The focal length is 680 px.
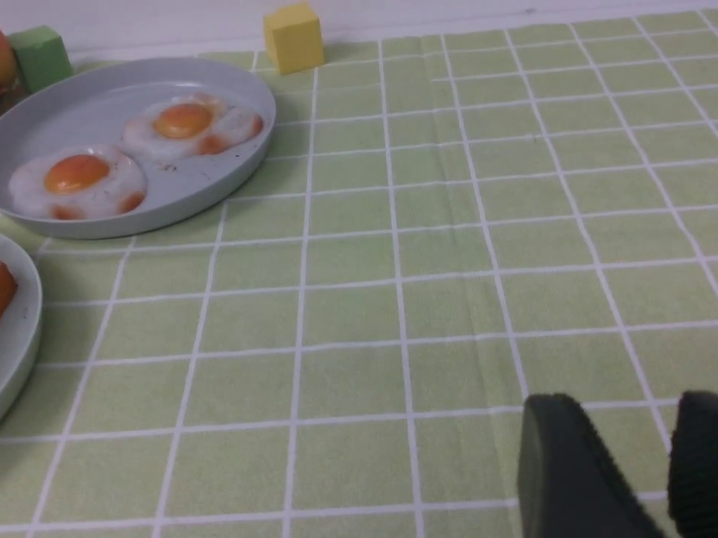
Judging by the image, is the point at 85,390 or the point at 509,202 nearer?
the point at 85,390

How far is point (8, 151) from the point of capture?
1.449ft

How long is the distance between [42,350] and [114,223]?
0.080 metres

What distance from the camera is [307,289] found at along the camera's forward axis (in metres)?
0.338

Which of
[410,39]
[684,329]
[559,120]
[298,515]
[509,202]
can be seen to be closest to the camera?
[298,515]

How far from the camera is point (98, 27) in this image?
558 mm

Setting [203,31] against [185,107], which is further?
[203,31]

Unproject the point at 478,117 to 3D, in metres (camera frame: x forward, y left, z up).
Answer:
(0.444, -0.077, 0.098)

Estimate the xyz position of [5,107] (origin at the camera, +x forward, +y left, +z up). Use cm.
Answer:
(49.3, 25.6, 11.7)

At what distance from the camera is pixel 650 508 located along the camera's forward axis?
0.796 ft

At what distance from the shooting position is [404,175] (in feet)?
1.322

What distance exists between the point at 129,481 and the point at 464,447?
133 mm

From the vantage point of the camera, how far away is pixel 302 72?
51.3 cm

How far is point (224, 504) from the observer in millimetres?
257

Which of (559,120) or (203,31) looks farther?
(203,31)

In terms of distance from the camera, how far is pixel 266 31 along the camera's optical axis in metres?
0.505

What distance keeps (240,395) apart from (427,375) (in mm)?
82

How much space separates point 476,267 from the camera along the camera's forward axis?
340mm

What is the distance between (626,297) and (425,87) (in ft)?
0.748

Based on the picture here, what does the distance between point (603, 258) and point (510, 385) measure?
9.4 cm

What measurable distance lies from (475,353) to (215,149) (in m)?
0.225

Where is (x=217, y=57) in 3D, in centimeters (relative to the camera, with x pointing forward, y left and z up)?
(54.4, 11.3, 16.8)

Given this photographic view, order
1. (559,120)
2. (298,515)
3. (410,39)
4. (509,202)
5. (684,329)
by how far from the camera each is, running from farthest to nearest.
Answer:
1. (410,39)
2. (559,120)
3. (509,202)
4. (684,329)
5. (298,515)
